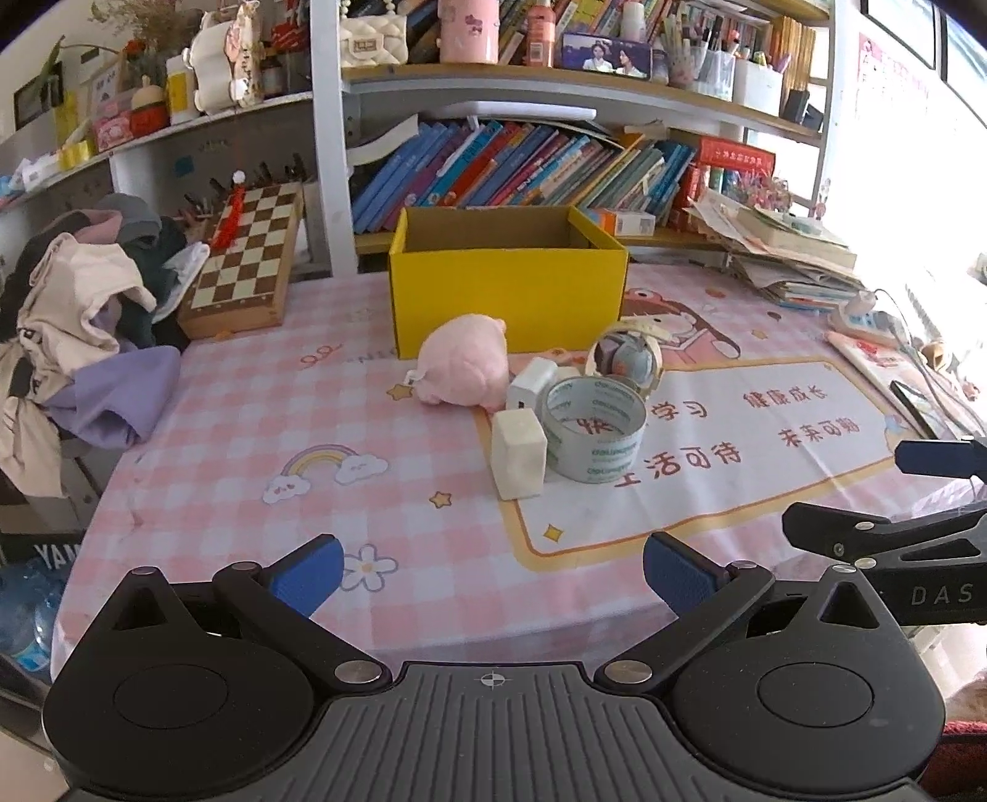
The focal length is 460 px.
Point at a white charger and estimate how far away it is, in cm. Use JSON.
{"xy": [532, 383], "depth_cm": 37.6}
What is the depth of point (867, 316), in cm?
56.5
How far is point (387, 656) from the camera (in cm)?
24.0
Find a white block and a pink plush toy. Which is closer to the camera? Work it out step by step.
White block: at (520, 454), depth ≈ 30.9 cm
Pink plush toy: at (464, 361), depth ≈ 36.9 cm
Compare the depths: 30.9 < 36.9
Closer: white block
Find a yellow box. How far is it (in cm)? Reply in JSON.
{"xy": [509, 290], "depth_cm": 44.5}
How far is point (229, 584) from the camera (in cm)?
8.2
